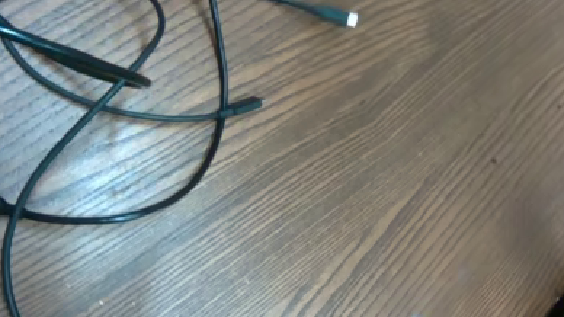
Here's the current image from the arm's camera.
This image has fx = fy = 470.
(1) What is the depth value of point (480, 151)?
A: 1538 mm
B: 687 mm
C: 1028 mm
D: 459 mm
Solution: D
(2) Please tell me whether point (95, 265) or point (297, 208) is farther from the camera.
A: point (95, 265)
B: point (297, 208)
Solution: B
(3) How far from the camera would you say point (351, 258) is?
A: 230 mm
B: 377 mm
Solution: B
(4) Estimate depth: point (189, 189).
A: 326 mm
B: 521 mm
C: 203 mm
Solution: A
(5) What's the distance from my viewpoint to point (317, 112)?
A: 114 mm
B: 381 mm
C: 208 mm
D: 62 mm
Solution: B
